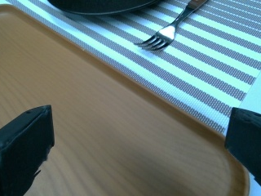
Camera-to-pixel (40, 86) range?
Somewhere near 19cm.
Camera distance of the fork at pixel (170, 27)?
It's about 22cm away.
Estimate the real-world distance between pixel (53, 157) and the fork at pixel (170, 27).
Roughly 20cm.
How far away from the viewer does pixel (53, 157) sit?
It's about 15cm away.
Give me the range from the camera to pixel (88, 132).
Close to 16cm.
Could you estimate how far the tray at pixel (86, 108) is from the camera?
17cm or so.
